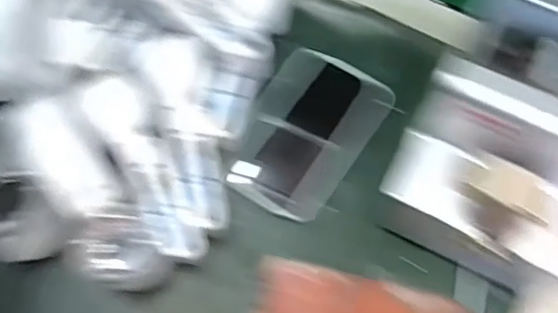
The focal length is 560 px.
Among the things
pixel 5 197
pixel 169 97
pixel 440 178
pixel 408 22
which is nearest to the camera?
pixel 440 178

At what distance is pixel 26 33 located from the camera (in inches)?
18.01

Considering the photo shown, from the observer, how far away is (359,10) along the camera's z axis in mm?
532

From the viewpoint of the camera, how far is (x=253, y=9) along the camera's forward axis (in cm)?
50.6

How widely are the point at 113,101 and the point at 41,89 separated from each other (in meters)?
0.055

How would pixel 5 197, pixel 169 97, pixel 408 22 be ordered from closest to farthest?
pixel 5 197 < pixel 169 97 < pixel 408 22

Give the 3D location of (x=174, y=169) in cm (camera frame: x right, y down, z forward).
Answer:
(-8.2, 1.0, 43.8)

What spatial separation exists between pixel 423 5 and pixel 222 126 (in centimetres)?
23.3

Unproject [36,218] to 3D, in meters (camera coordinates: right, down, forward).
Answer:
(-0.177, 0.045, 0.410)

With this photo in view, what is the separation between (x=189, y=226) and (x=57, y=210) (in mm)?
98

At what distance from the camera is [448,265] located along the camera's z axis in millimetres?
441

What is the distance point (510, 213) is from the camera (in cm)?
37.0

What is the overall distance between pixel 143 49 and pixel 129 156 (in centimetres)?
9.8

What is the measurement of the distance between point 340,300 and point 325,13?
0.895ft

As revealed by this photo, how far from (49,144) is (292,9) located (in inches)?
9.70

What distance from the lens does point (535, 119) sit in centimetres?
33.4

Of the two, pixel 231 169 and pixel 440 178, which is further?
pixel 231 169

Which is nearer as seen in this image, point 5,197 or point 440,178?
point 440,178

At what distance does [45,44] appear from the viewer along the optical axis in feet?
1.507

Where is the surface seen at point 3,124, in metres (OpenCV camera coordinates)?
(-0.208, -0.024, 0.424)

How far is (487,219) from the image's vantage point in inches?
14.66

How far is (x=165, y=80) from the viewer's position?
0.466m

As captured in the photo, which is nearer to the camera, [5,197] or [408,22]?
[5,197]
